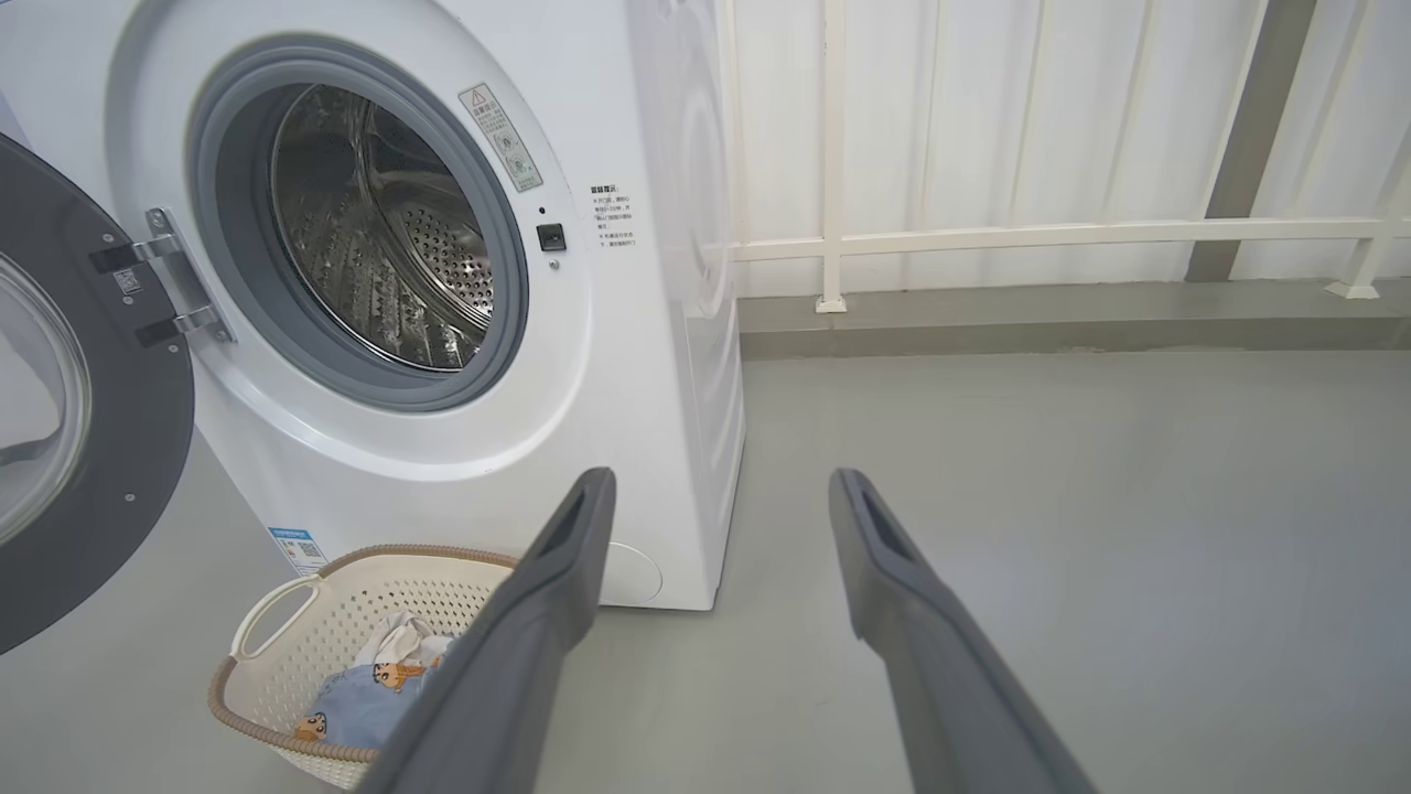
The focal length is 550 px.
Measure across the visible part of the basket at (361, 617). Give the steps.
Actual size ≈ 22.0 cm
Opposite edges: (269, 744), (413, 546)
Apparent size = √((413 − 269)² + (744 − 546)²) = 245 px
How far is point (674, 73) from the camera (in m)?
0.455
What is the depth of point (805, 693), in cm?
54.8
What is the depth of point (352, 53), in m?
0.398
